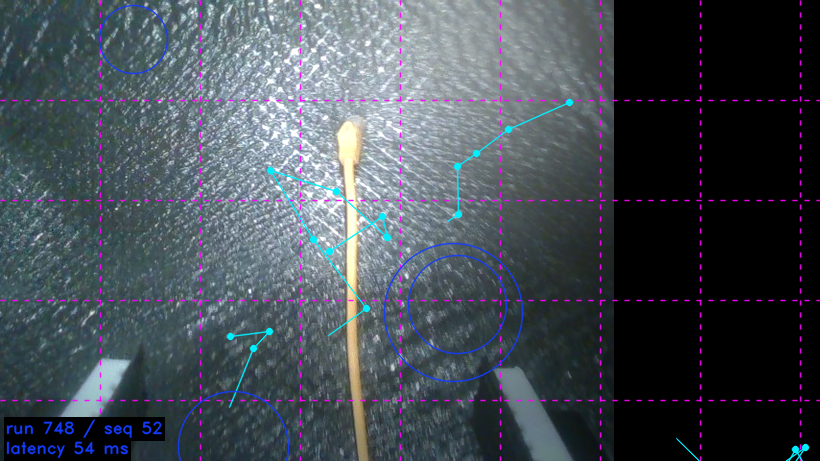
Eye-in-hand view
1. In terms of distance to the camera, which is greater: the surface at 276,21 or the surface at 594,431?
the surface at 276,21
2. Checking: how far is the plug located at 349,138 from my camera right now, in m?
0.375 meters
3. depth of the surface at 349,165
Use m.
0.378 meters
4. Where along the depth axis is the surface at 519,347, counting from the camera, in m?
0.352 meters
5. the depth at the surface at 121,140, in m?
0.391 meters
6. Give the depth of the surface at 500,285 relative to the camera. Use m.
0.362 meters
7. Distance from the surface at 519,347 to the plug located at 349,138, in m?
0.165 meters
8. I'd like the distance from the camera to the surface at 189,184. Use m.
0.383 meters
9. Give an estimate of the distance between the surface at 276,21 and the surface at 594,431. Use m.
0.330 meters
